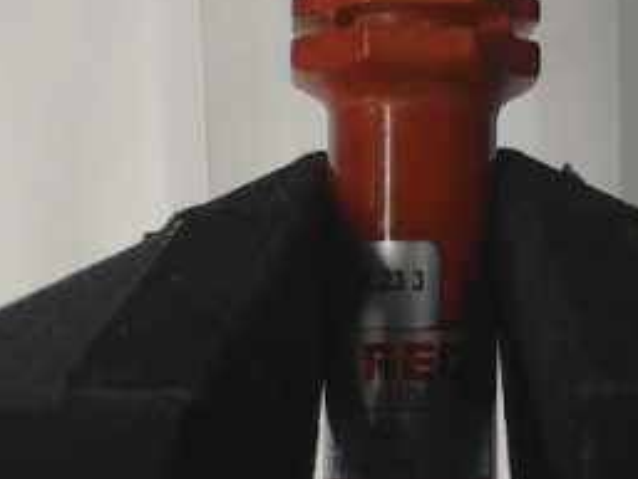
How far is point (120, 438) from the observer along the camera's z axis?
0.08m

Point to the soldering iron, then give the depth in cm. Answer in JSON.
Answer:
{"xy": [410, 23], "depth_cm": 14.8}

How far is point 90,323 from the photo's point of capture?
0.10 m

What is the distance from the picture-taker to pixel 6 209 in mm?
239

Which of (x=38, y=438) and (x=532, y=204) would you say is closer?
(x=38, y=438)

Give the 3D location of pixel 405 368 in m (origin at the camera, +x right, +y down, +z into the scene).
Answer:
(0.008, 0.012, 0.148)

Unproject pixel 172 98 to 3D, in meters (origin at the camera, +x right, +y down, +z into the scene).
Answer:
(-0.021, -0.021, 0.237)

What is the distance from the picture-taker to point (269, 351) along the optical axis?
0.363 ft

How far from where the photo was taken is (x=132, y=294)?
0.10 meters

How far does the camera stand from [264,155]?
0.22 metres

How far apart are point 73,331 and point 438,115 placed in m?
0.06

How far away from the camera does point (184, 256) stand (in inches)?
4.51

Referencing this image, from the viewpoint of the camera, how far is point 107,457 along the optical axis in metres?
0.08

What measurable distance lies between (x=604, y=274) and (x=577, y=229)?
0.042 feet

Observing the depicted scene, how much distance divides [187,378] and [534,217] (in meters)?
0.05

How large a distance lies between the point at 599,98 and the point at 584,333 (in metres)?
0.13
